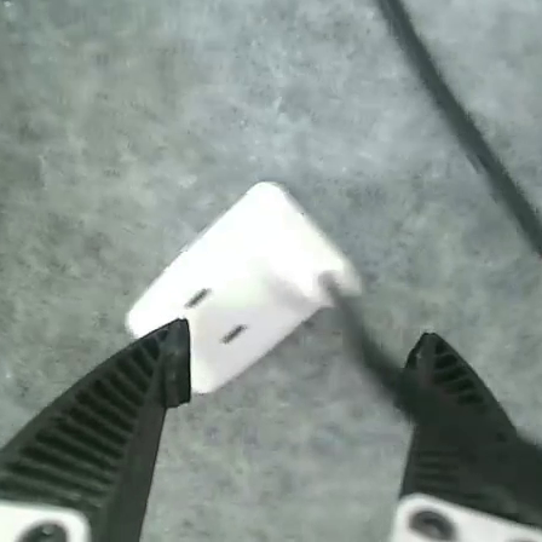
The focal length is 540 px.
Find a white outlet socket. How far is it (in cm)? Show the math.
Location: (244, 276)
Edges: (191, 242), (279, 342)
Size in the image = sqrt((279 - 191)^2 + (342 - 242)^2) = 133 px
Real size: about 3.6 cm
Distance from the camera = focal length * real size / size in the image = 540 * 3.6 / 133 = 14.6 cm
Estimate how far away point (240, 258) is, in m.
0.140
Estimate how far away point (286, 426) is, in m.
0.154
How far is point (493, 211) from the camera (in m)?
0.141
